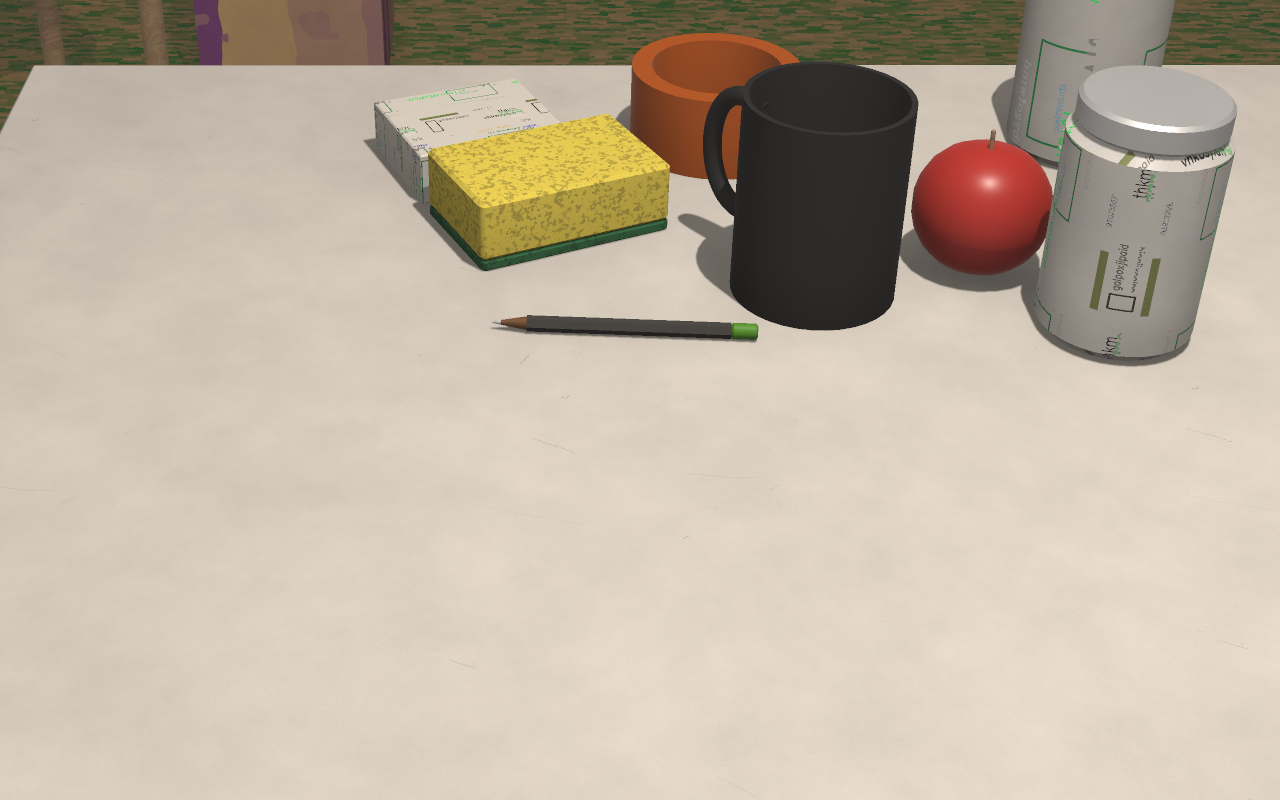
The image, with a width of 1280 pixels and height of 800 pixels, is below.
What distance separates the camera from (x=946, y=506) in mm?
787

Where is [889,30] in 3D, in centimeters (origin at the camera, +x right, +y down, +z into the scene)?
(40.0, -59.2, 290.8)

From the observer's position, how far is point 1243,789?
0.652 m

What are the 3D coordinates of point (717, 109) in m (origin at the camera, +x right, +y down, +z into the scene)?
(0.040, -0.149, 0.933)

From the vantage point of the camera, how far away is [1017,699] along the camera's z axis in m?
0.688

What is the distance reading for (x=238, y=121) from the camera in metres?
1.082

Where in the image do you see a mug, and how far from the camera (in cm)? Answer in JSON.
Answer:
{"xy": [815, 191], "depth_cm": 86.3}

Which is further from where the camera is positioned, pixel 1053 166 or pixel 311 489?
pixel 1053 166

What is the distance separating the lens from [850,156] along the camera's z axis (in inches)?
33.55

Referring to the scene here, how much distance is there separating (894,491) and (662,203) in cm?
25.2

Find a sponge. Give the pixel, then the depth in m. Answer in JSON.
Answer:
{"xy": [547, 191], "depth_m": 0.937}

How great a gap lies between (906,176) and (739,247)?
0.090 m

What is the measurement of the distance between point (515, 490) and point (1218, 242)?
17.45 inches

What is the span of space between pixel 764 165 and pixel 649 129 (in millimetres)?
184

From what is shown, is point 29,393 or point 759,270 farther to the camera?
point 759,270

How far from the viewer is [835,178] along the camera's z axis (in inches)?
33.78

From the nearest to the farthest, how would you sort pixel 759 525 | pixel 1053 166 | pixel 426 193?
pixel 759 525
pixel 426 193
pixel 1053 166

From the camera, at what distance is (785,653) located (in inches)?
27.76

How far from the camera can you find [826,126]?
3.059 ft
